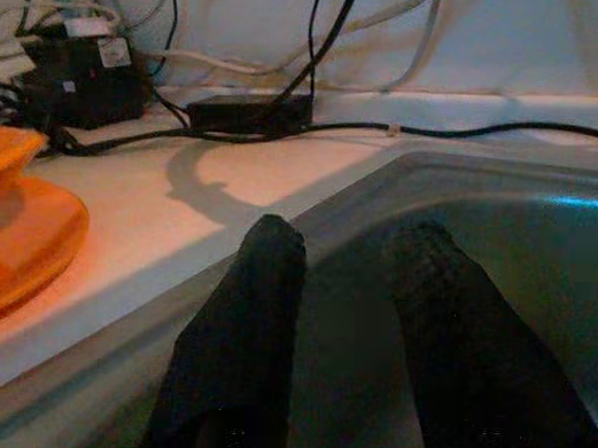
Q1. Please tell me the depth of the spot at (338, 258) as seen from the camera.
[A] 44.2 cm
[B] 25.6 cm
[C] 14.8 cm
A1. [B]

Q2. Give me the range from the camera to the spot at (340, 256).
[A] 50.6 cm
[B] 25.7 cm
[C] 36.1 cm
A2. [B]

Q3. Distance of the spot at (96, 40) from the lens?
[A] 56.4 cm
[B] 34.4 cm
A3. [A]

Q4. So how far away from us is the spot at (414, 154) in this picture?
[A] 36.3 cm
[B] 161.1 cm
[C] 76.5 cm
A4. [A]

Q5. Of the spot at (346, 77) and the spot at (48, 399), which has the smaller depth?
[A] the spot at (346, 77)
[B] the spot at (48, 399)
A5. [B]

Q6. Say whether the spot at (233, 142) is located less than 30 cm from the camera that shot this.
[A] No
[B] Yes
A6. [A]

